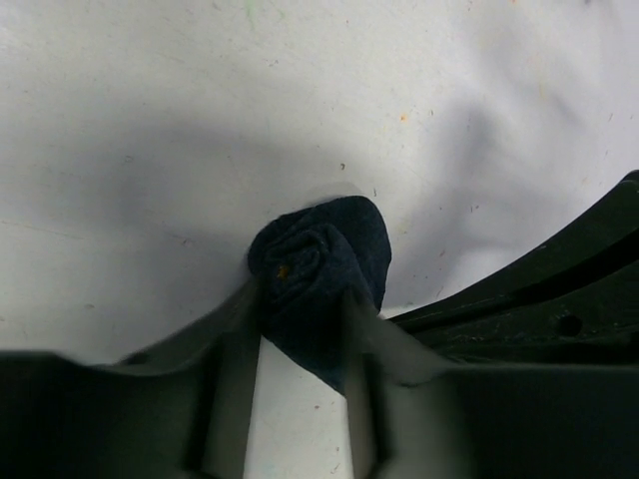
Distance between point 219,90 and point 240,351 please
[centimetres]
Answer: Somewhere around 8.6 cm.
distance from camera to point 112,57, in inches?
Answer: About 4.3 in.
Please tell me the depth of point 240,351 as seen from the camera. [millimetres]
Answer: It's 99 mm away.
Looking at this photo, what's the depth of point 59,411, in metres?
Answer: Estimated at 0.037 m.
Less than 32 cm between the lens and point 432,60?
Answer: Yes.
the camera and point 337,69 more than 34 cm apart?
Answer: No.
